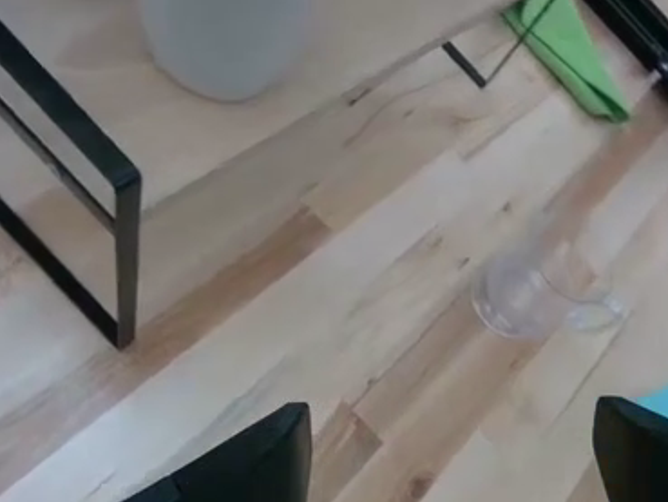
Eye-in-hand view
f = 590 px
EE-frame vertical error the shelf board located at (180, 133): Up 4.6 centimetres.
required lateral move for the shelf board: Left.
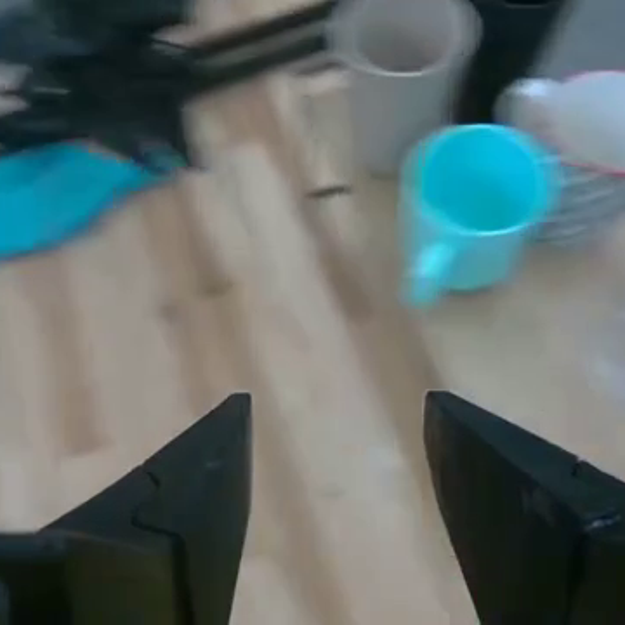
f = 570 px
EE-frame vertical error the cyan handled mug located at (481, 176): Up 1.0 centimetres.
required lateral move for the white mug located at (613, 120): Right.
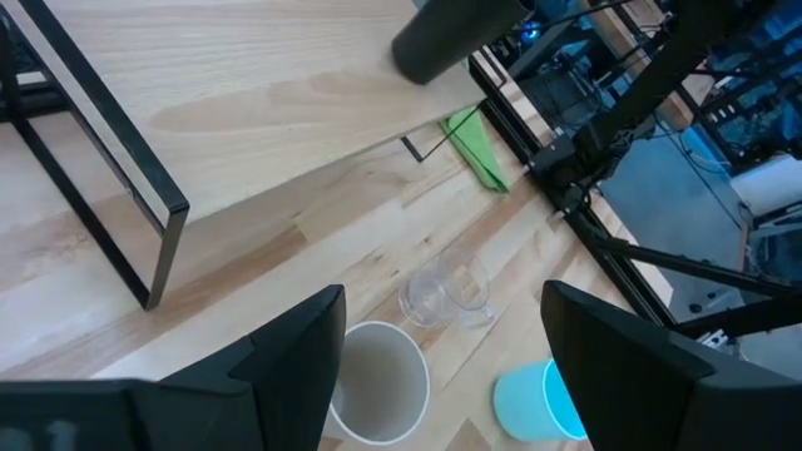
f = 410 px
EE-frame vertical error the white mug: Down 19.9 centimetres.
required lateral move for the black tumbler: Right.
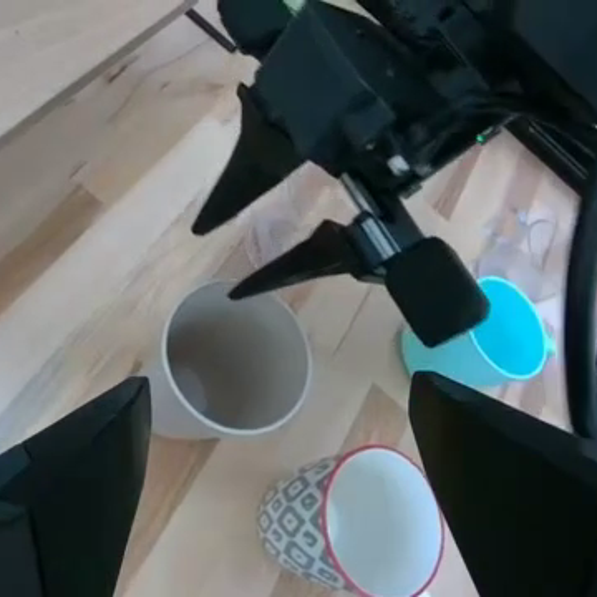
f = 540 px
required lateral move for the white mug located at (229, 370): Left.
